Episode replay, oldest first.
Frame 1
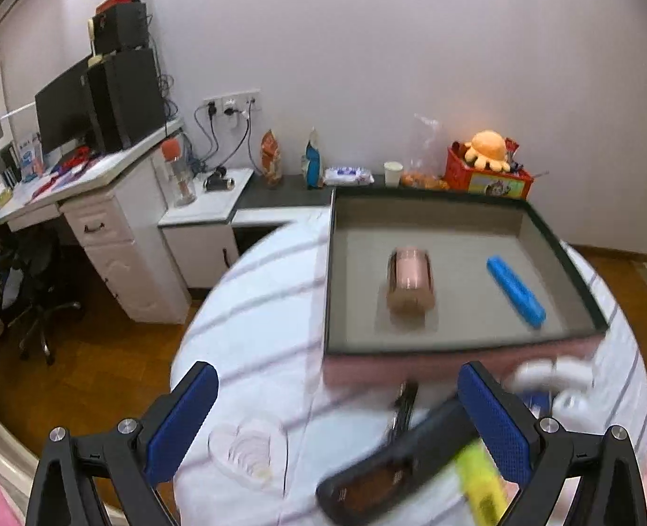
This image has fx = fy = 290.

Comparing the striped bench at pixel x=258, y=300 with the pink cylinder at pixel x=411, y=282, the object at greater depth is the striped bench.
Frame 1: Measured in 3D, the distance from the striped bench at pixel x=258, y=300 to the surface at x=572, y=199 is 175cm.
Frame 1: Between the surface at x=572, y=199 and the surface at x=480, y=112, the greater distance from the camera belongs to the surface at x=572, y=199.
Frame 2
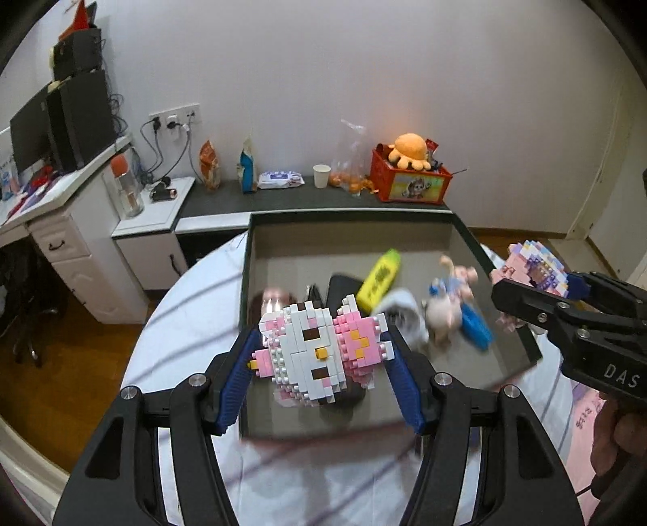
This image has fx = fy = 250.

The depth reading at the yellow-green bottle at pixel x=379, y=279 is 26cm.
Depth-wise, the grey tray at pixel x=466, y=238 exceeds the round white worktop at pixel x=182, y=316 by 5cm.
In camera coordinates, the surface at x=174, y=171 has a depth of 98cm.
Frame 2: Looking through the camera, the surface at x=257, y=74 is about 75cm away.
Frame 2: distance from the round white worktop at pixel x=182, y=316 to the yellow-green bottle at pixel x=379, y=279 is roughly 22cm
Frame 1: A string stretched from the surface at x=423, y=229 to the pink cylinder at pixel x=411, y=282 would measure 15cm.
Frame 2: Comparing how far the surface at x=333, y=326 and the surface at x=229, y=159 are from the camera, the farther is the surface at x=229, y=159.
